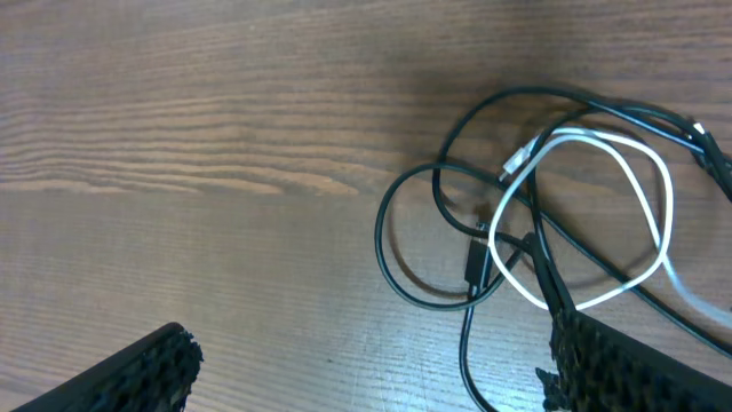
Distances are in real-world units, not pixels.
Point (507,54) lies at a distance from point (219,388) of about 32.0 cm.
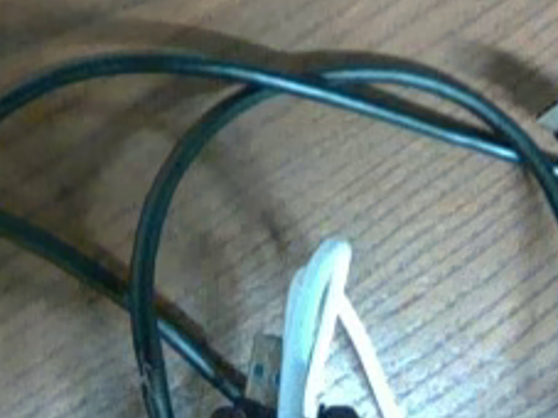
Point (106,79) lies at a distance from point (288,195) of about 4.5 cm.
